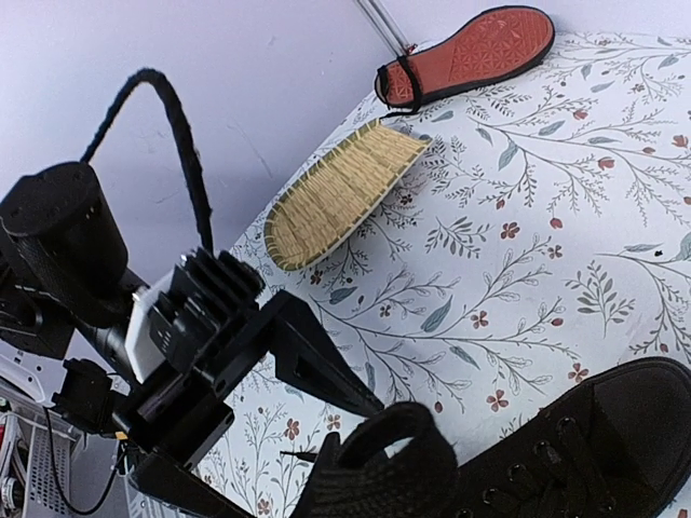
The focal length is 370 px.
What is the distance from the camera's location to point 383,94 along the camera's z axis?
0.442 meters

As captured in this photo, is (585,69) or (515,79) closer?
(585,69)

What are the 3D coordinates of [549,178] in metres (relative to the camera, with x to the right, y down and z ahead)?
(0.172, -0.067, 0.277)

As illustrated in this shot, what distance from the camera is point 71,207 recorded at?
0.141m

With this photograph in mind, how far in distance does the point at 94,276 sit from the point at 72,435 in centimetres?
73.2

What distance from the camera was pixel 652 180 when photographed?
210 millimetres

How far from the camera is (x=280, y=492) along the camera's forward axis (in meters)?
0.262

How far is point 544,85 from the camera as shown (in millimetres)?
340

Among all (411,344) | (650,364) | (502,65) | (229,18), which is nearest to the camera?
(650,364)

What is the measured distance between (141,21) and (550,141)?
0.588 m

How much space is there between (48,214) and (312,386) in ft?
0.590

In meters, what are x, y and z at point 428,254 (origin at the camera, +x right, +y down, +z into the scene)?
(0.071, -0.003, 0.317)

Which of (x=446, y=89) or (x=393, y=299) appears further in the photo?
(x=446, y=89)

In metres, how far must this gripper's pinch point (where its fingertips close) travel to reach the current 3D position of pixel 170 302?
0.071

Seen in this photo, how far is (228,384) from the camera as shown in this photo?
0.177 metres

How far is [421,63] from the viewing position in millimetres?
413

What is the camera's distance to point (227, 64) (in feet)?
1.738

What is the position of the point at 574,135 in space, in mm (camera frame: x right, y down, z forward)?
(210, -112, 281)

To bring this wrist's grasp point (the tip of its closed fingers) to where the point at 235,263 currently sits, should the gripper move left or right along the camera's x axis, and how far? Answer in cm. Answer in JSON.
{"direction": "left", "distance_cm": 3.9}

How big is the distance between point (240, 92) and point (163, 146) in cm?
15.6

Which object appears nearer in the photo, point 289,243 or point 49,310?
point 49,310

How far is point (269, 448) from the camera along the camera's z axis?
0.298 meters

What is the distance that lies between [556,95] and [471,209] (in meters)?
0.171

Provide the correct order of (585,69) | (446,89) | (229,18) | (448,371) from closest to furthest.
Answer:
(448,371), (585,69), (446,89), (229,18)

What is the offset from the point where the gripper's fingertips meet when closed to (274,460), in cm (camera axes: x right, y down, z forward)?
(-6.5, 12.7, 19.4)

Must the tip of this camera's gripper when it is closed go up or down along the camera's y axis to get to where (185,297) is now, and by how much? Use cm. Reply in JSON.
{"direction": "up", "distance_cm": 3.9}

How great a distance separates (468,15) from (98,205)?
0.577 m
